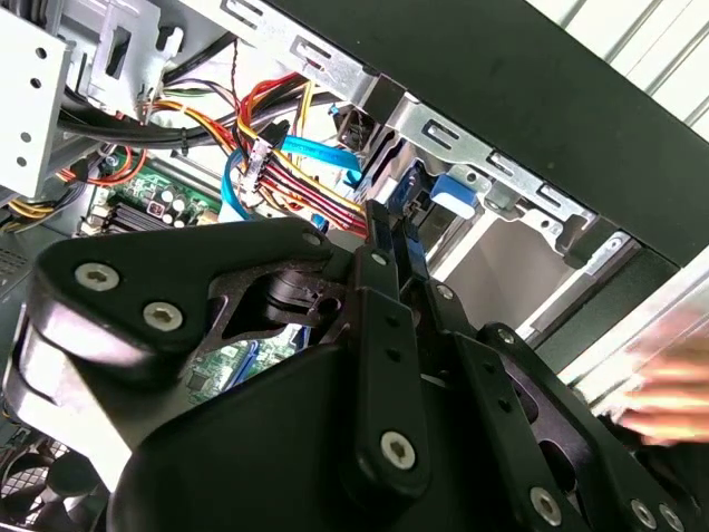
hey which is further back, the spot at pixel (385, 342) or the spot at pixel (28, 74)
Tell me briefly. -> The spot at pixel (28, 74), I'd say.
How distant is the spot at pixel (488, 245) from the spot at pixel (28, 74)? Tell me briefly. -> About 244 mm apart.
How far is the spot at pixel (488, 245) from where the picture was taken? Answer in a sentence. -> I'd say 284 mm.
Report the point-to-point distance between the spot at pixel (271, 438) and the spot at pixel (567, 447). Tell me briefly. -> roughly 67 mm
